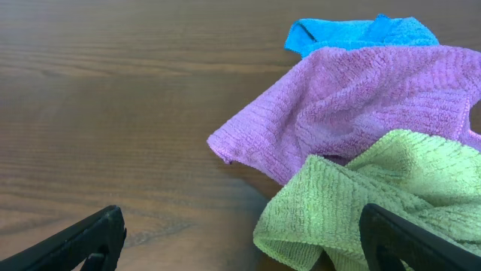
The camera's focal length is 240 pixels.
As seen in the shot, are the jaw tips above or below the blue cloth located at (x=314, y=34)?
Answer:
In the shot, the jaw tips are below the blue cloth located at (x=314, y=34).
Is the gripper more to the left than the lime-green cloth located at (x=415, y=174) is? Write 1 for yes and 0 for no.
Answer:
1
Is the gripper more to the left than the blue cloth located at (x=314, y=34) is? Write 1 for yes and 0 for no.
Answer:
1
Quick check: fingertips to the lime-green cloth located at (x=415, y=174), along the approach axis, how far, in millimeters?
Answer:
I'd say 64 mm.
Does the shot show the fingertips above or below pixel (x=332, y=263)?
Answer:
In the shot, the fingertips are above pixel (x=332, y=263).
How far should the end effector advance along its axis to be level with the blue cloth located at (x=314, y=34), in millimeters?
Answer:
Around 254 mm forward.
